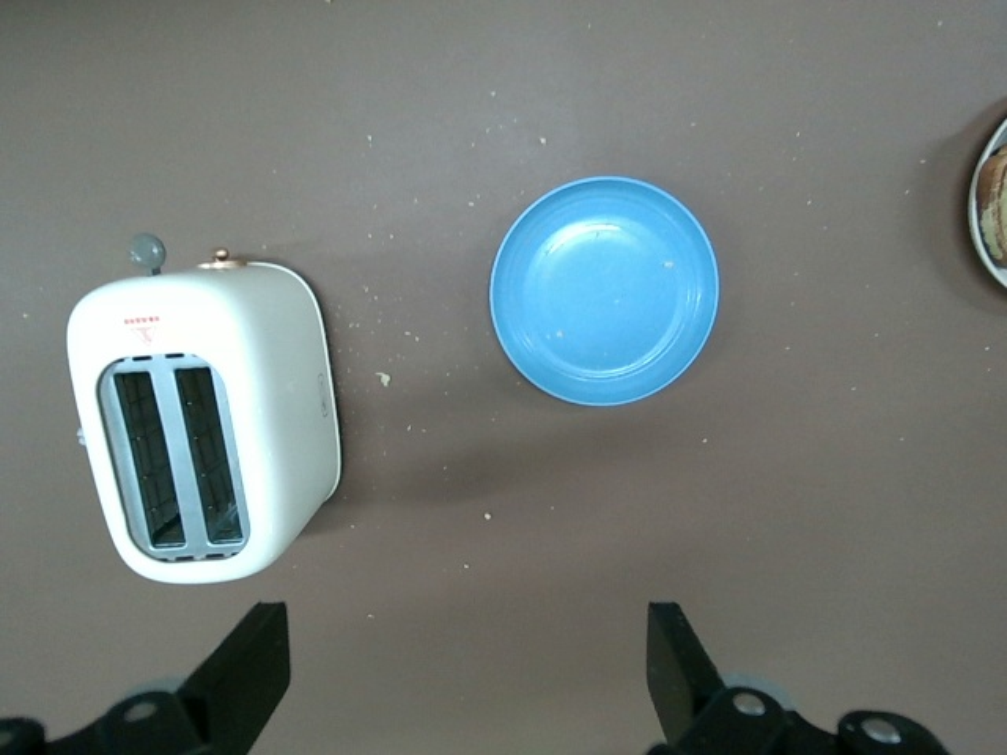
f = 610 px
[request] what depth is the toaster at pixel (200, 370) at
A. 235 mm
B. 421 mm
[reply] B
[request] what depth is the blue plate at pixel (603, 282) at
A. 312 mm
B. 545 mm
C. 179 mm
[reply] B
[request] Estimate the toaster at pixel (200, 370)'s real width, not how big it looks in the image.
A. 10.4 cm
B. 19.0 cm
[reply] B
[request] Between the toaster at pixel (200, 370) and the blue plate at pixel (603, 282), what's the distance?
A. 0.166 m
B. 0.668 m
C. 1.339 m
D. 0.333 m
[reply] D
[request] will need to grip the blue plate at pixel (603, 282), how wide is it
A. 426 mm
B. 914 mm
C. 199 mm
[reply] C
